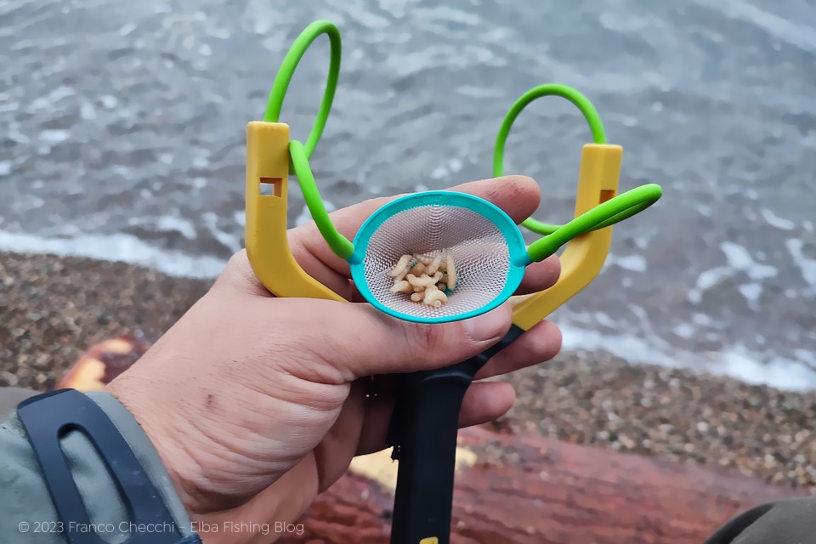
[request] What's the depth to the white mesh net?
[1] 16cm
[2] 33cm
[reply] [2]
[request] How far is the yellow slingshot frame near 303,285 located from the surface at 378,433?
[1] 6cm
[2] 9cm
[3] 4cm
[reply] [2]
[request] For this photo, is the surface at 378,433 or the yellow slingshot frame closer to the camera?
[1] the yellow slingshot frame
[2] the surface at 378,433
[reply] [1]
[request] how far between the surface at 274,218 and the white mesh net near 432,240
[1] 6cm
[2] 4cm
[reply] [1]
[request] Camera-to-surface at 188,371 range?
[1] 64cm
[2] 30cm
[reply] [2]
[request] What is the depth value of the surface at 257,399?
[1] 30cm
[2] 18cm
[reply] [1]
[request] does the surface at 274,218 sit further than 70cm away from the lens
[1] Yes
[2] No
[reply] [2]
